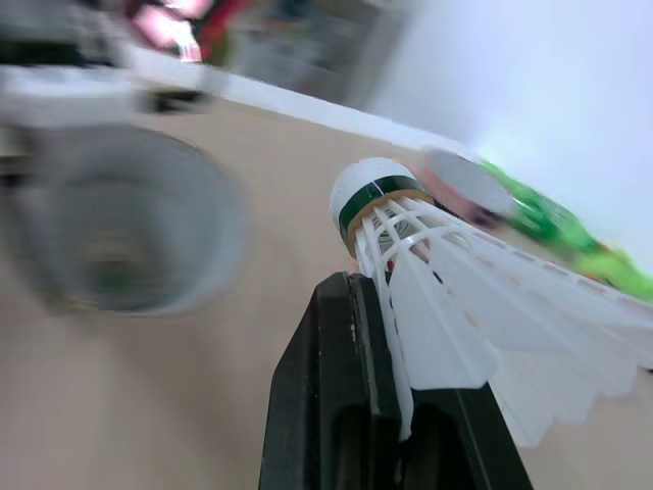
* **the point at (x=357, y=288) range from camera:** 3 inches
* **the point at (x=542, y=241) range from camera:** 26 inches
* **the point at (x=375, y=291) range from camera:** 3 inches
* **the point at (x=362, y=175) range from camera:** 4 inches
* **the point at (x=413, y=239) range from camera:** 3 inches
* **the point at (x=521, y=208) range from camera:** 26 inches
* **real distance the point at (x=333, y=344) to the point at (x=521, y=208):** 27 inches
